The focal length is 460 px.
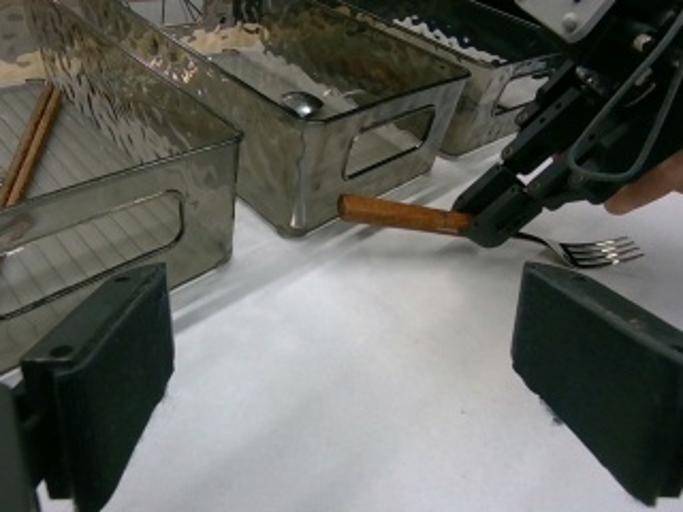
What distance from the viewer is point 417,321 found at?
0.244 meters

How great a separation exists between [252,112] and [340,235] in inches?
3.52

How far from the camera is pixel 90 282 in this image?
0.180 meters

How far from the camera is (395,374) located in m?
0.217

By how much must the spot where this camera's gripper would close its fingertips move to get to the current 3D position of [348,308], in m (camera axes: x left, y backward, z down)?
(-0.002, -0.128, 0.020)

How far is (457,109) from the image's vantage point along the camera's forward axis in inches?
14.01

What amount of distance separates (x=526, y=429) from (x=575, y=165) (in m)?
0.123

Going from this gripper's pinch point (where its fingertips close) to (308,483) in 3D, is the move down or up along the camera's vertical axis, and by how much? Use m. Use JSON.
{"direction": "down", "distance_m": 0.078}

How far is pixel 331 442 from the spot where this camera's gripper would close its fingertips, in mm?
100

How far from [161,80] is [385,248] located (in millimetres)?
155

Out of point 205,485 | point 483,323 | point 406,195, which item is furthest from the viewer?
point 406,195

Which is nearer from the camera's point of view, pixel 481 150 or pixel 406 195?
pixel 406 195

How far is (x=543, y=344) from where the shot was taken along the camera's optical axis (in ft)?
0.301

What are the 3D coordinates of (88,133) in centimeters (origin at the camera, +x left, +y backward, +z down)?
(17.7, -30.9, -8.6)

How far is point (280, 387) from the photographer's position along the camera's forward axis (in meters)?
0.199

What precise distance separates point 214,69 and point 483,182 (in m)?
0.166

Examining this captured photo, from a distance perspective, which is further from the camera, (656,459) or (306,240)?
(306,240)

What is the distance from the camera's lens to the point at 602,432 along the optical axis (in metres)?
0.078

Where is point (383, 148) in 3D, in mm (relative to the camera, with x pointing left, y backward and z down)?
(-32, -370, -85)

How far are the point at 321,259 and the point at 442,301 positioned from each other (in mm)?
71

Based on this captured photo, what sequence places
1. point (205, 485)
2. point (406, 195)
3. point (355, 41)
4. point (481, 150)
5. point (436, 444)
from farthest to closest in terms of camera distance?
point (481, 150)
point (355, 41)
point (406, 195)
point (436, 444)
point (205, 485)

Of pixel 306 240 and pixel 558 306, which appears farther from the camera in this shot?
pixel 306 240

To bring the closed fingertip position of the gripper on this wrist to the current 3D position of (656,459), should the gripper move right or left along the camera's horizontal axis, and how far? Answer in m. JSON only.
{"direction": "right", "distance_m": 0.043}

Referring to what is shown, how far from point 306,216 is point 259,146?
47 mm

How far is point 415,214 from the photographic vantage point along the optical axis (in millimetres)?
266

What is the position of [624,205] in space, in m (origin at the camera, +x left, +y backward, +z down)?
(-0.143, -0.245, -0.026)

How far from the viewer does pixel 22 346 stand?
0.564 ft
